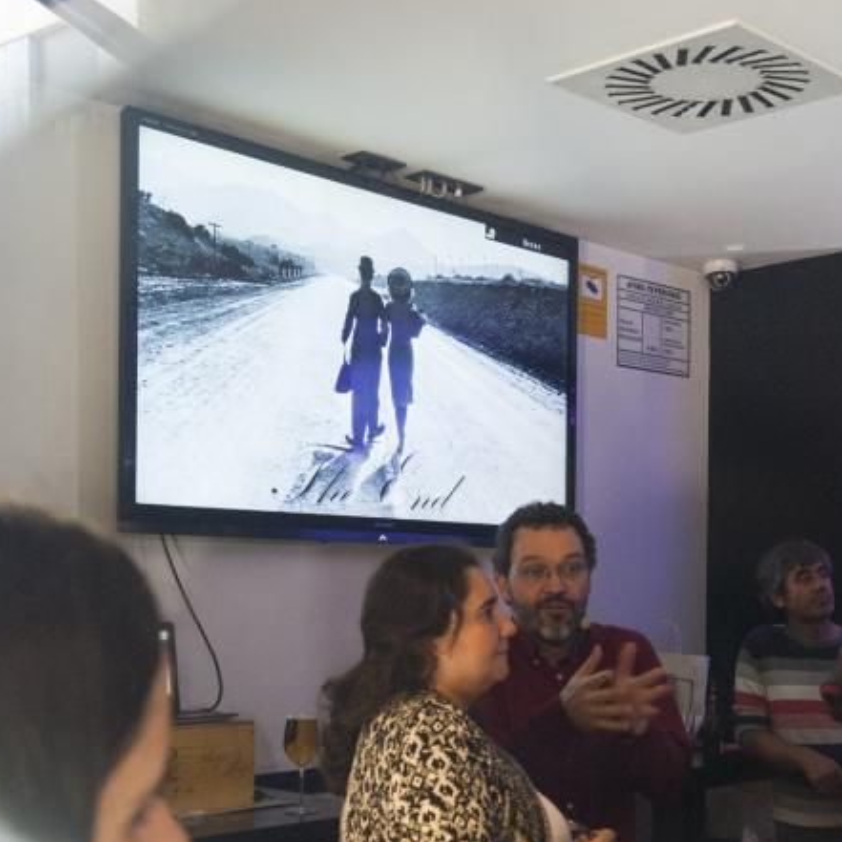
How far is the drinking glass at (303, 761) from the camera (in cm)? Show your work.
Opposite edges: (301, 716), (301, 808)
True span ≈ 20.1 cm
Span in pixels = 808 − 716 = 92 px
Focal length ≈ 1360 px
Depth = focal length × true span ÷ span in pixels = 1360 × 20.1 ÷ 92 = 297.1 cm
